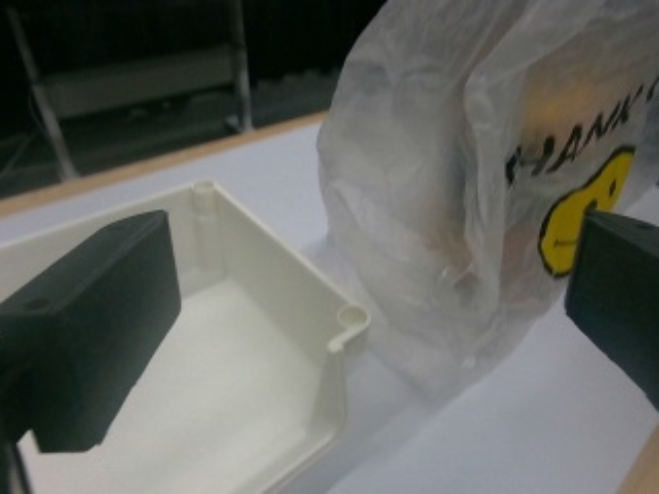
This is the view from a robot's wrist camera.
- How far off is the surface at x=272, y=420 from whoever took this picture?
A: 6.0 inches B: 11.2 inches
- B
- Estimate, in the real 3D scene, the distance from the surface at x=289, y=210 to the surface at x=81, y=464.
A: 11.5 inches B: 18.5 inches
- A
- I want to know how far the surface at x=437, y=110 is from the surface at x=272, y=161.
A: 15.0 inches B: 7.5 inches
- A
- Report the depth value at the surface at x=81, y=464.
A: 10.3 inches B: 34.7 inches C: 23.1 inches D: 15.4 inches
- A
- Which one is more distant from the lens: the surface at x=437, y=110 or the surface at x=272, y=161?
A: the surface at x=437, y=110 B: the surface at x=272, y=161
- B
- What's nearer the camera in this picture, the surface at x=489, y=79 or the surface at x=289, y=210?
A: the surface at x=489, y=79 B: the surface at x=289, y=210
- A
